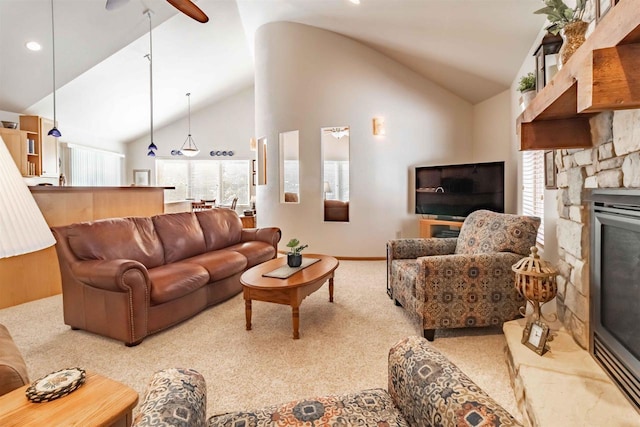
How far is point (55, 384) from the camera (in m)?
1.13
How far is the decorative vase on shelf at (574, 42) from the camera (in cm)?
153.4
